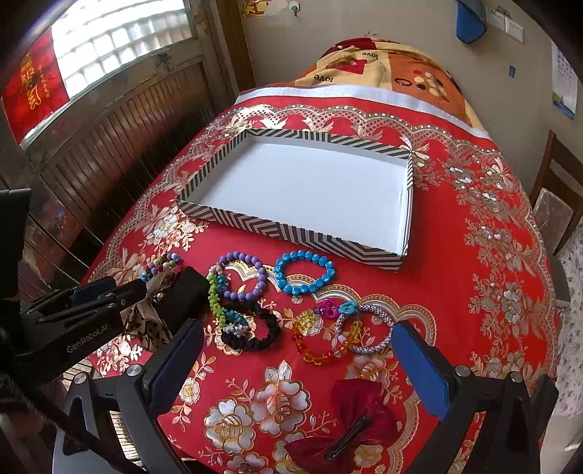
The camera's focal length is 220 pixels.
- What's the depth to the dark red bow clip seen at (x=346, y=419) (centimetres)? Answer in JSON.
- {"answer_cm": 16.2}
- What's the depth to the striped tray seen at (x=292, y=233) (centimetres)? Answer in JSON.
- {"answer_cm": 26.1}
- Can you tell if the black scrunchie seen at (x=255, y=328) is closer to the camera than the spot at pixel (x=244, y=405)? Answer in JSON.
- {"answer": false}
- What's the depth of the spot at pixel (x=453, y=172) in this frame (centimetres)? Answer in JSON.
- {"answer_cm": 33.4}
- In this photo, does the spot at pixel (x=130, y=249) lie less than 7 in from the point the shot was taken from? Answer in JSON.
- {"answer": false}
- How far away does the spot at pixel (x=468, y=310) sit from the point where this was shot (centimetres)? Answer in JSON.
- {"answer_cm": 20.6}
